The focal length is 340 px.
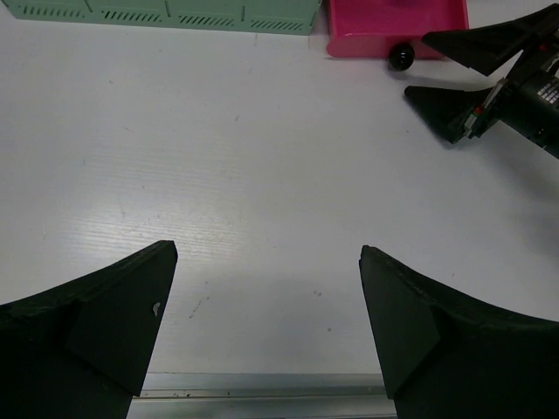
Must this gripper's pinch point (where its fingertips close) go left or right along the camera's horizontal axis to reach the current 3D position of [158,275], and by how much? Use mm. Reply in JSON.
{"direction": "left", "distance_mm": 41}

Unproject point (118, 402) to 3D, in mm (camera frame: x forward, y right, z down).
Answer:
(101, -48, 57)

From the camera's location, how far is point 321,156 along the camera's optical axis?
39.2 cm

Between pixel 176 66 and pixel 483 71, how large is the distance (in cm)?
31.3

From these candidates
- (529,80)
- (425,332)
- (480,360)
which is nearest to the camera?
(480,360)

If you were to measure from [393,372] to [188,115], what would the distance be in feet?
1.115

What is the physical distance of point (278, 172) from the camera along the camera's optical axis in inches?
15.00

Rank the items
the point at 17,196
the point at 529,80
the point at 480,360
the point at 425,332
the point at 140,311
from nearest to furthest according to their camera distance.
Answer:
the point at 480,360, the point at 425,332, the point at 140,311, the point at 529,80, the point at 17,196

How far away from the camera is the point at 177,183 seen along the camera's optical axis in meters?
0.363

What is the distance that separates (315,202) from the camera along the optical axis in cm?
38.2

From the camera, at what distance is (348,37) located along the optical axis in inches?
14.84

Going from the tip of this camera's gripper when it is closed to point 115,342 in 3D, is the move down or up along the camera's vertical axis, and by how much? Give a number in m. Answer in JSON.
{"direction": "down", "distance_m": 0.021}

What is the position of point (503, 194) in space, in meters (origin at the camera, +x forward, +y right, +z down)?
(0.421, 0.277, -0.023)

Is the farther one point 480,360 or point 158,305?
point 158,305

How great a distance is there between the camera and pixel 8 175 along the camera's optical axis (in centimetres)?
33.8

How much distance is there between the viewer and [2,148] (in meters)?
0.341

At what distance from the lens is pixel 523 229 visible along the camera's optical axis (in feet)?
1.370

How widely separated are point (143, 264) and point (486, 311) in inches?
4.02

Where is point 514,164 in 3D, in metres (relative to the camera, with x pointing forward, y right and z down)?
(0.430, 0.297, -0.061)

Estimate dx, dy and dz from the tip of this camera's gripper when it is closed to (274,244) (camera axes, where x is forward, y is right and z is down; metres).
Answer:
(0.219, 0.001, 0.018)

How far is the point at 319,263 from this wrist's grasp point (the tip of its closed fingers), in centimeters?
23.2

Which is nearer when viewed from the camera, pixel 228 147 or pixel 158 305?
pixel 158 305

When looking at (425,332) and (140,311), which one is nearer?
(425,332)

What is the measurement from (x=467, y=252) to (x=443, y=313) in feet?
1.236

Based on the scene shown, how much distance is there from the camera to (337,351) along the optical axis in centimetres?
36.1

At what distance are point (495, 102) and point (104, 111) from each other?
0.399 metres

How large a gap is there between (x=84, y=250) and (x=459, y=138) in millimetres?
426
